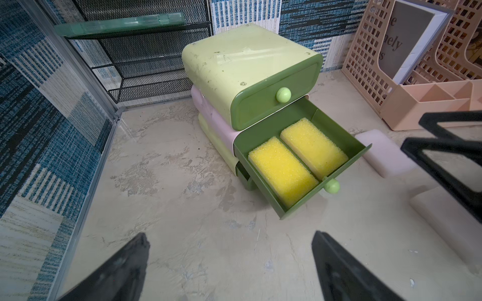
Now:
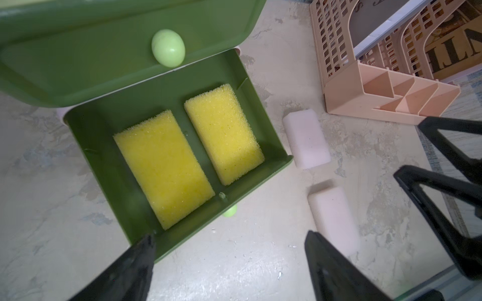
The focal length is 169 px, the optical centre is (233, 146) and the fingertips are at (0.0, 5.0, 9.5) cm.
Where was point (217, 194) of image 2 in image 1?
[321, 180]
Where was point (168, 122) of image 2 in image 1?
[276, 142]
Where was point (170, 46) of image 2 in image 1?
[285, 92]
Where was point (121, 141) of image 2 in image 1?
[253, 155]
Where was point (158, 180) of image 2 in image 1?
[279, 174]
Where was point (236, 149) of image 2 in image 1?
[324, 153]
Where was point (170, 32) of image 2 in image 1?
[284, 87]
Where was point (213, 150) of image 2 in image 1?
[308, 155]
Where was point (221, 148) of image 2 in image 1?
[313, 153]
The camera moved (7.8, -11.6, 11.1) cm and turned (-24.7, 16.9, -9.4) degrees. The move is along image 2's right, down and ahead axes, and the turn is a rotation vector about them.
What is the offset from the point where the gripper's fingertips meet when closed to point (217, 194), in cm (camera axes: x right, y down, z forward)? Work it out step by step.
In image 1: (321, 180)
Lens distortion: small
With the camera's turn undone = (321, 180) rotated by (24.7, -16.9, 9.4) degrees = (264, 115)
Disparity in y = 115 - 194 = -79 px
Pixels from centre = 115 - 146 = -31 px
Depth = (focal length · move down - pixels from centre · move ahead) / disparity = (169 · (-11.6) - (-31) · 11.1) / (-79) = (-1960.4 - (-344.1)) / (-79) = -1616.3 / (-79) = 20.5 cm
Right of the camera ≈ -1.9 cm
Down from the camera ≈ 5.5 cm
From the fingertips = (right, down, depth) - fingertips = (-1.9, 5.5, 20.5) - (0.0, 5.0, 9.5) = (-1.9, 0.5, 11.0) cm
Between the fingers? no
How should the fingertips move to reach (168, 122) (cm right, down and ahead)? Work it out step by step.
In image 1: (276, 142)
Lens distortion: small
With the camera's turn undone = (276, 142) rotated by (24.7, -16.9, 9.4) degrees = (233, 68)
Disparity in x = 233 - 168 = 65 px
Pixels from centre = 233 - 233 = 0 px
Depth = (focal length · move right - pixels from centre · move ahead) / disparity = (169 · 7.8 - 0 · 11.1) / 65 = (1318.2 - 0) / 65 = 1318.2 / 65 = 20.3 cm
Right of the camera ≈ -7.8 cm
Down from the camera ≈ -2.6 cm
From the fingertips = (right, down, depth) - fingertips = (-7.8, -2.6, 20.3) - (0.0, 5.0, 9.5) = (-7.8, -7.6, 10.8) cm
Between the fingers? no
